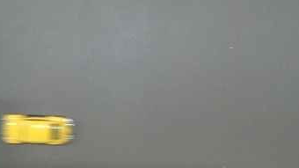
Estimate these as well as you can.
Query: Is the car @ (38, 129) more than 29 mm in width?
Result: Yes
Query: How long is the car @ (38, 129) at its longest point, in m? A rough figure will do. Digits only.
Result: 0.12
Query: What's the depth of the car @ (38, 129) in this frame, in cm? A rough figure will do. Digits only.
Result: 54
